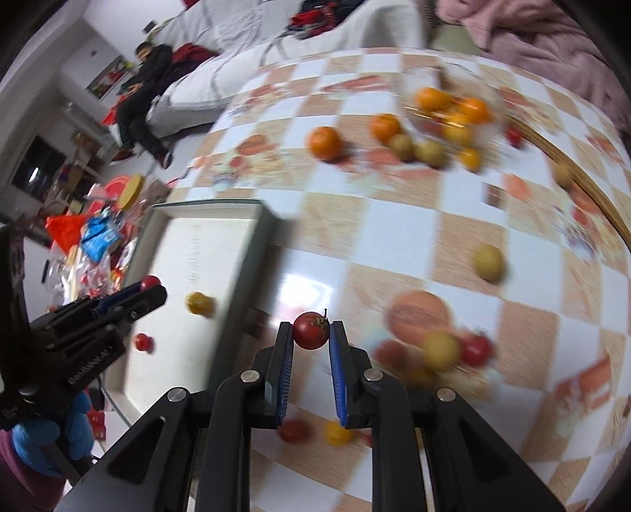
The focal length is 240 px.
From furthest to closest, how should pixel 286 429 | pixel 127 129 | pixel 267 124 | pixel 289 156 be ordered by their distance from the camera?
1. pixel 127 129
2. pixel 267 124
3. pixel 289 156
4. pixel 286 429

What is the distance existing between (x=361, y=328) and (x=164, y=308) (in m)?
0.230

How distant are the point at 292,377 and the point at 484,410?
15.7 centimetres

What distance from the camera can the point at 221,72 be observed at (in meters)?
0.819

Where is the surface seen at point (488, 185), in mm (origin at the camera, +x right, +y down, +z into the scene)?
(166, -78, 171)

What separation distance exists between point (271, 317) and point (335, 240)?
0.087 metres

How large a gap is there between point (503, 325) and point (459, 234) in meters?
0.082

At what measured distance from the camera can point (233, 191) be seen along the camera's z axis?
11.10 inches

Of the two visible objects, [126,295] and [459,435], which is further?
[126,295]

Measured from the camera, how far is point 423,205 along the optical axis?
19.0 cm

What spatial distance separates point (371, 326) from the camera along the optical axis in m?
0.176

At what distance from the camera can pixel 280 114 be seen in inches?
12.10

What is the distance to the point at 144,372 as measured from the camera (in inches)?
9.40

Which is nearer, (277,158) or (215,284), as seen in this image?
(215,284)

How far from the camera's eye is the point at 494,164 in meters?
0.173

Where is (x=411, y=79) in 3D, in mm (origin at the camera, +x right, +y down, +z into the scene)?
(116, -215, 194)

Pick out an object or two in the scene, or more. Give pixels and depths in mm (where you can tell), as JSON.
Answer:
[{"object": "yellow tomato", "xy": [200, 303], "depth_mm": 216}, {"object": "stem", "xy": [325, 314]}]

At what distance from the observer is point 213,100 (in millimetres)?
943
